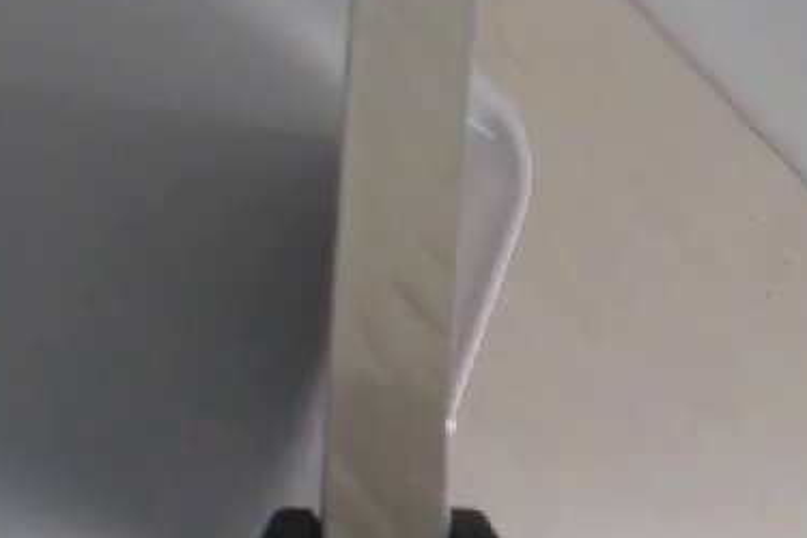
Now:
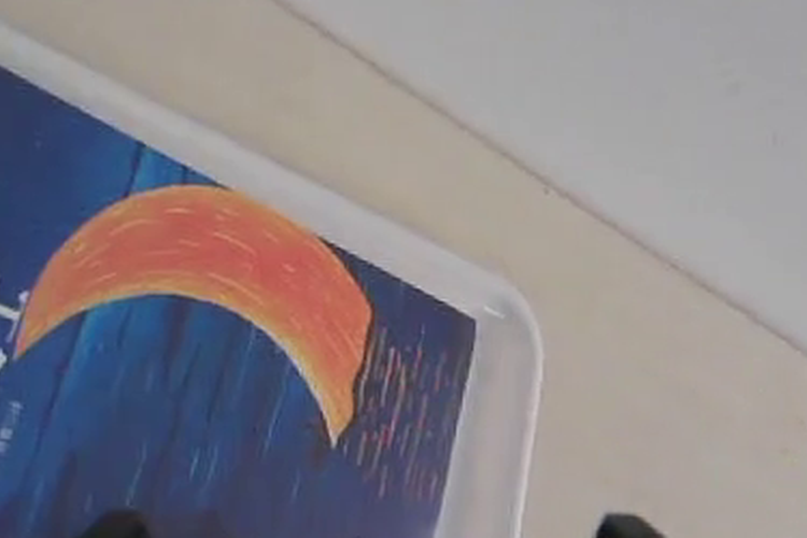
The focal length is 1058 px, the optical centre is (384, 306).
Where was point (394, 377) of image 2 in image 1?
hidden
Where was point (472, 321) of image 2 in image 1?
hidden
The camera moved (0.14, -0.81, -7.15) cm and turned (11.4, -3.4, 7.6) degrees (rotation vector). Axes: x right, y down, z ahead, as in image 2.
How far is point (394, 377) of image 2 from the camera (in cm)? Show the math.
Same point in image 1: hidden, so can't triangulate
Estimated depth ≈ 36.5 cm
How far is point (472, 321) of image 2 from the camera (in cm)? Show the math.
Same point in image 1: hidden, so can't triangulate
Estimated depth ≈ 39.3 cm
